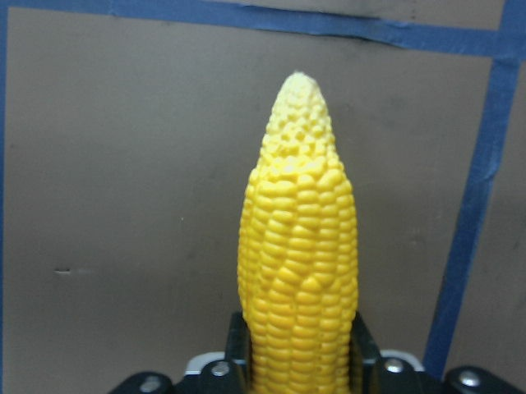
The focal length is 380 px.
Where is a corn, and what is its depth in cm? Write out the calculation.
Position in the image: (297, 252)
Opposite edges: (239, 233), (357, 233)
Span in pixels = 357 - 239 = 118 px
Physical span ≈ 4.1 cm
Distance = focal length · physical span / span in pixels = 380 · 4.1 / 118 = 13.2 cm
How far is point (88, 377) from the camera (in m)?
0.217
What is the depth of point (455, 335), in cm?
16.9
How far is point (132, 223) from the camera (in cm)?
19.5
